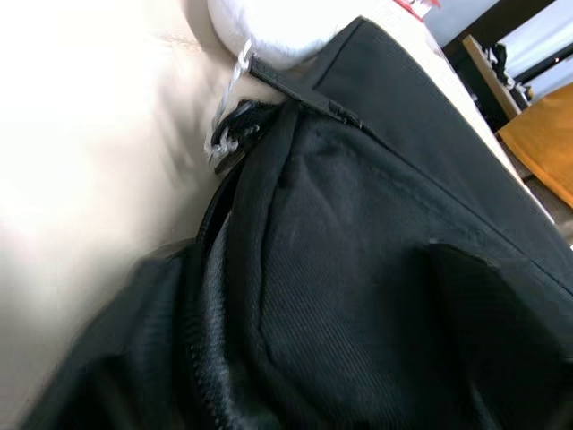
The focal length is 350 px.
Prompt: From where this photo was taken, how far away is the spot at (402, 405)?
Response: 7.6 cm.

Prompt: Out of the spot at (389, 230) and the spot at (329, 360), which one is the farther away?
Response: The spot at (389, 230).

Prompt: Looking at this photo, what's the depth of the spot at (308, 239)?
Response: 8.3 cm.

Prompt: Find the real distance, not the image one, between the spot at (308, 239) and the spot at (389, 230).
Response: 3.7 cm.

Prompt: Find the distance between the spot at (329, 390) and the camera.
Response: 6.8 cm.

Prompt: Distance of the spot at (380, 32) from the lens?
Response: 17.4 cm.

Prompt: Distance of the spot at (54, 326) from the lens?
Response: 7.5 cm.

